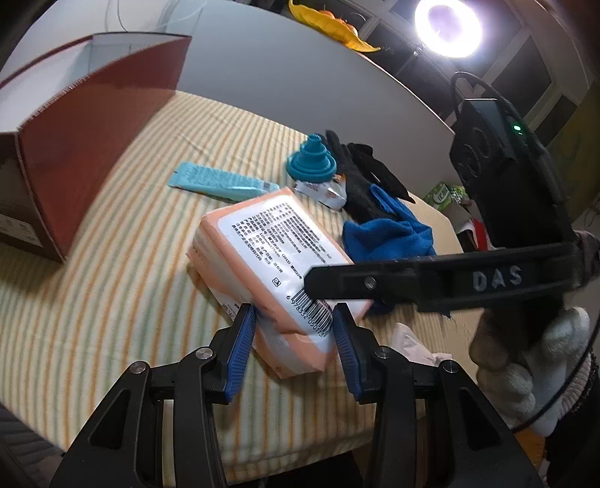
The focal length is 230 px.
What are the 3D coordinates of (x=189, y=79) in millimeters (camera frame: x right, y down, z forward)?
(-308, -494, 483)

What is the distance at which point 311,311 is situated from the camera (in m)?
0.12

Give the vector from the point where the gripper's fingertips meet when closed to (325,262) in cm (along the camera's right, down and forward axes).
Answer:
(1.9, -2.7, 1.6)

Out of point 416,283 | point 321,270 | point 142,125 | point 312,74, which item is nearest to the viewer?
point 416,283

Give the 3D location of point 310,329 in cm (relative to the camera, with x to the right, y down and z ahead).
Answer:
(0.8, 4.2, 11.6)

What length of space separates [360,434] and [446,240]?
1.430 ft

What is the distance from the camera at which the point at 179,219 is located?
16.6cm

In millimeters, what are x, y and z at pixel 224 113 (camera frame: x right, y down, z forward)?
(-106, -203, 289)

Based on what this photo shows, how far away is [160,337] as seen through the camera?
0.381 ft

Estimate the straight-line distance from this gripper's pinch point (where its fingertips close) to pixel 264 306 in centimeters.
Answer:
2.3

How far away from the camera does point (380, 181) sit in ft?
1.06

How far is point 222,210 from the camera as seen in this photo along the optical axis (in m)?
0.13

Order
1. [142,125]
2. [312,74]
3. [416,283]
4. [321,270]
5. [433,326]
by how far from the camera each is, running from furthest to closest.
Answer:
[312,74]
[433,326]
[142,125]
[321,270]
[416,283]

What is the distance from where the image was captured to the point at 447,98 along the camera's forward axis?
1098 mm

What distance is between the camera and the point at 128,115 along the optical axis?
143 mm

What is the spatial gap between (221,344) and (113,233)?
0.12 metres

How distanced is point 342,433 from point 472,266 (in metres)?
0.15

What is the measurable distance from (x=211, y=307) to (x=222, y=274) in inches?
1.43

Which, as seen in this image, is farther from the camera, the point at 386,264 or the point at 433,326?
the point at 433,326

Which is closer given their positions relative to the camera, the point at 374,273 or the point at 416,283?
the point at 416,283

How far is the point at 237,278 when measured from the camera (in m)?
0.12

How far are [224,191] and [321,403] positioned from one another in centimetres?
19.0

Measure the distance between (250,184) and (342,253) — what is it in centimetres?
10.5

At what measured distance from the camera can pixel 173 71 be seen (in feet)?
0.67

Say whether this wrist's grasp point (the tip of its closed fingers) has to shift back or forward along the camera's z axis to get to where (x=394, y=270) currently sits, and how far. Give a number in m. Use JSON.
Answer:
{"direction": "back", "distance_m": 0.042}

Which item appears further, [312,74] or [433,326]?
[312,74]

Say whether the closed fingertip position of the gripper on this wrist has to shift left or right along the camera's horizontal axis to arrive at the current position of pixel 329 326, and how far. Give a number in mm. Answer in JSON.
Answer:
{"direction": "right", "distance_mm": 19}
